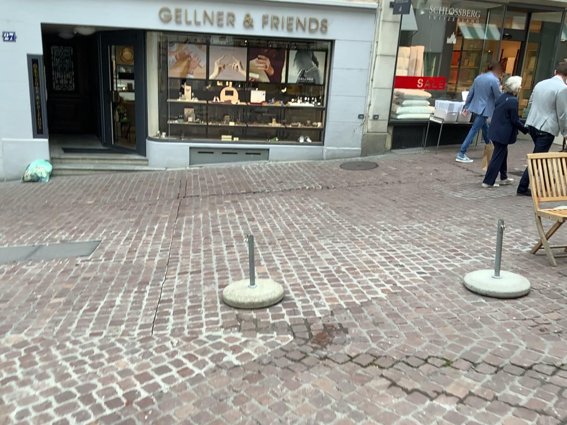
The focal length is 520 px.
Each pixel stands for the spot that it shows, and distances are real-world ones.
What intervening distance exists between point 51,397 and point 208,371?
805 millimetres

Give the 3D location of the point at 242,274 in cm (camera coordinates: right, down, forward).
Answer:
(-34, 52, 427)

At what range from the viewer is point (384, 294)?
3.82 meters

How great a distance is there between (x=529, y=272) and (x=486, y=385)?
6.14 feet

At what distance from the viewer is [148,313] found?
3.61 m

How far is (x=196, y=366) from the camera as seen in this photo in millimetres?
2880

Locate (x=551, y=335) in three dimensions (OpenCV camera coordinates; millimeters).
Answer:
(1615, 741, 3166)

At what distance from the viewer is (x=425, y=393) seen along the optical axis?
2.59m

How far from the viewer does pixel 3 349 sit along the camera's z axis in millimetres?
3134

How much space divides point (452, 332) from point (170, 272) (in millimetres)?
2360

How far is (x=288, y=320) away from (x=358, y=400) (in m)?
0.98

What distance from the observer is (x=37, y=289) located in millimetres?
4173

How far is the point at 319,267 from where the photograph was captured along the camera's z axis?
4.39 meters

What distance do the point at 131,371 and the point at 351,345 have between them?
4.17 feet

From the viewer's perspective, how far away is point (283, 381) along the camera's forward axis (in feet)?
8.89

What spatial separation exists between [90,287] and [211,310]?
3.98ft

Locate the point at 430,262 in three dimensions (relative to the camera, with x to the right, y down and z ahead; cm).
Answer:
(126, 43, 446)

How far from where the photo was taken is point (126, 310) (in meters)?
3.66
